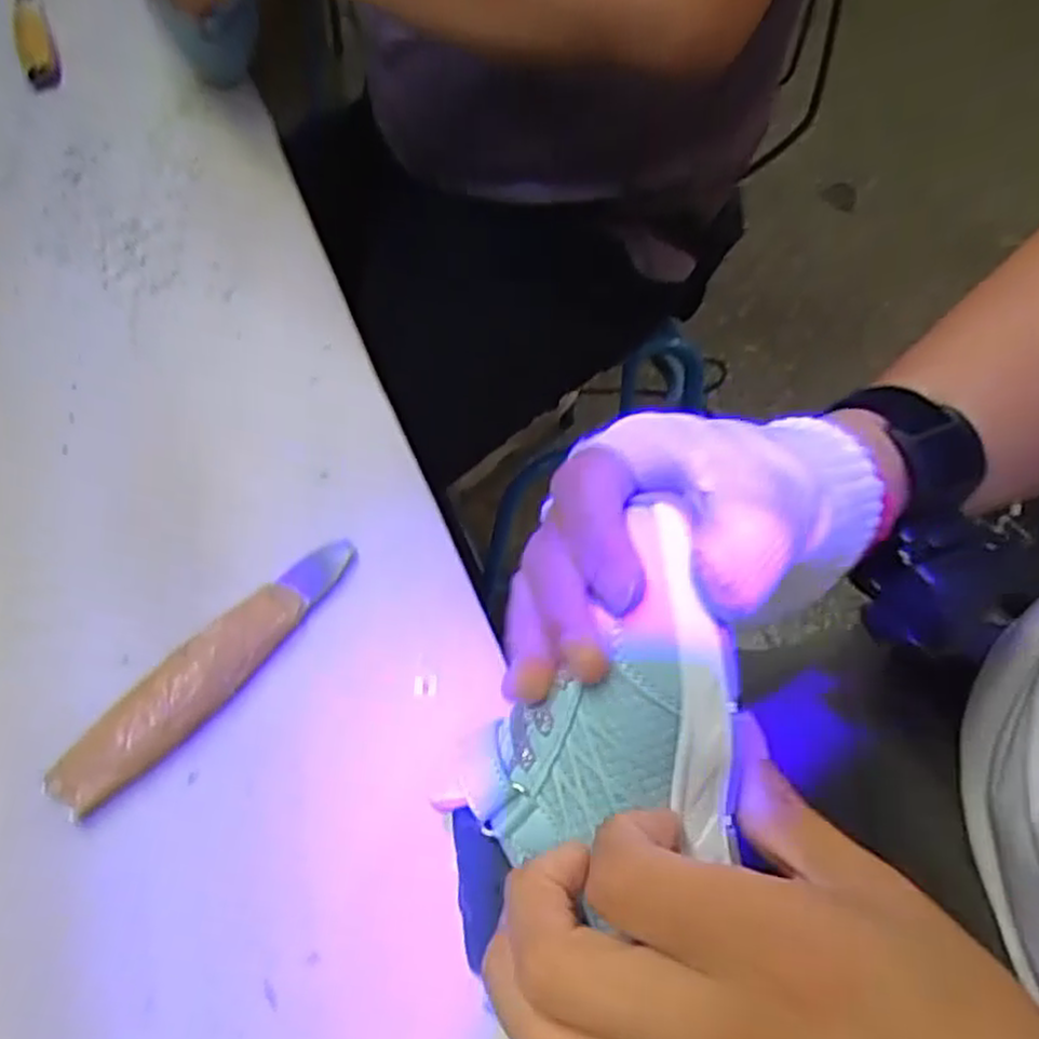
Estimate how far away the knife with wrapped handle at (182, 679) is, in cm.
34.6
